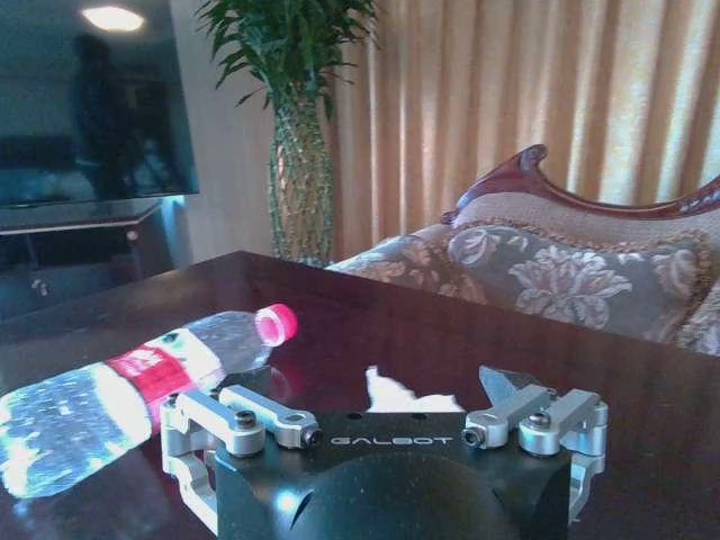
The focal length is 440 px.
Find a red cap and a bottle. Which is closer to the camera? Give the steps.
Red cap: at (276, 321), depth ≈ 36.4 cm
Bottle: at (69, 424), depth ≈ 23.8 cm
Depths: 23.8 < 36.4
Closer: bottle
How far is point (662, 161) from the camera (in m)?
1.713
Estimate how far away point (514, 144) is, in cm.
204.2
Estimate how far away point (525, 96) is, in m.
1.951
